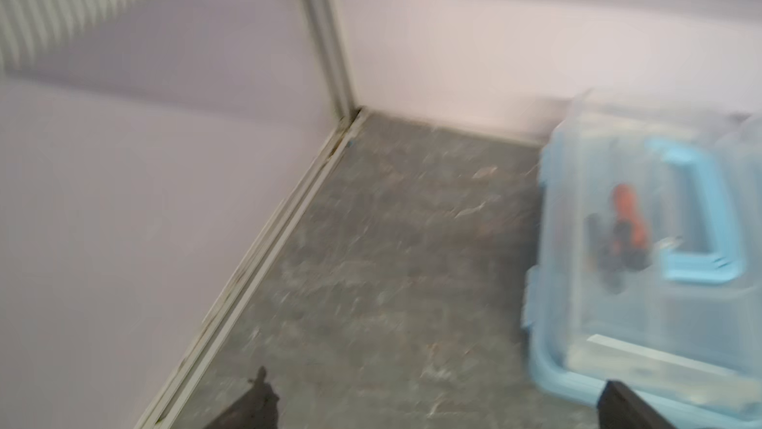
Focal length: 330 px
How far laterally do the gripper fingers have to travel to be aligned with the blue handle located at 713,267?
=> right: 9.5 inches
Estimate how much forward motion is left before the fingertips come level with the blue handle located at 713,267.
=> 6.5 inches
